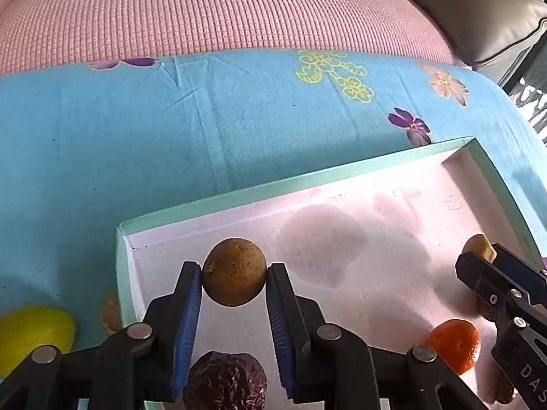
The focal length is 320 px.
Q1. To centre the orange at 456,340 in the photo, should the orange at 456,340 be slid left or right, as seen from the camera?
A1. left

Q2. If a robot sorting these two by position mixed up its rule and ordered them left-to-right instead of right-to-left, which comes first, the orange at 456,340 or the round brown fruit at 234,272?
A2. the round brown fruit

